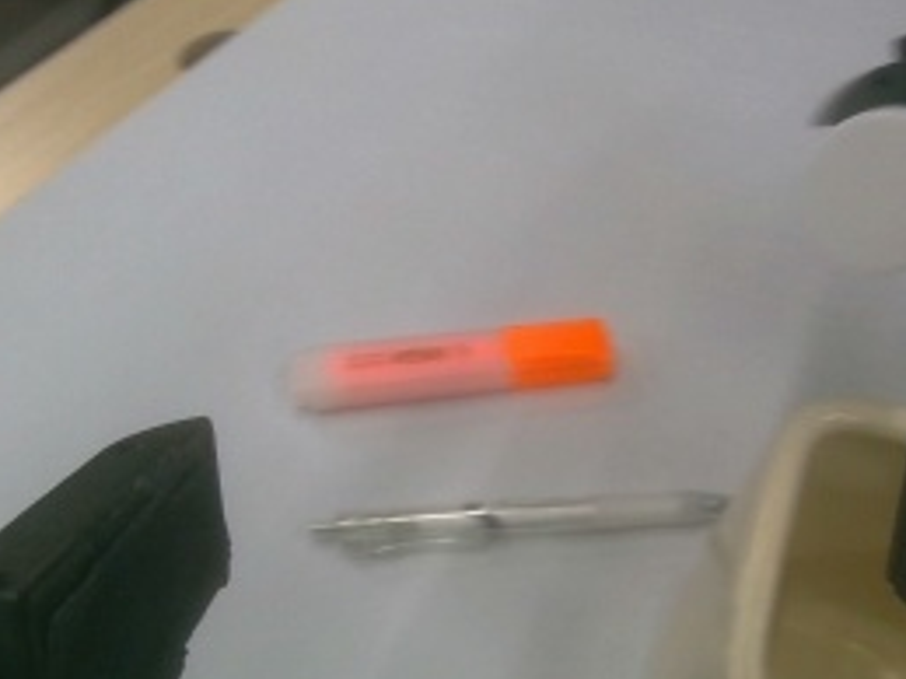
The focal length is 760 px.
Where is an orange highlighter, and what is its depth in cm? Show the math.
Location: (547, 355)
Endpoints: (291, 382), (611, 347)
Apparent size = √((611 - 291)² + (382 - 347)²) = 322 px
True size ≈ 12.0 cm
Depth = focal length · true size / apparent size = 760 · 12.0 / 322 = 28.3 cm
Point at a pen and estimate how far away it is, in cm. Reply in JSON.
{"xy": [372, 533], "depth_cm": 25.2}
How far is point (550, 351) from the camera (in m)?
0.28
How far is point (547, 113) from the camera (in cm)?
37.8
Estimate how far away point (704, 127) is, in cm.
37.3
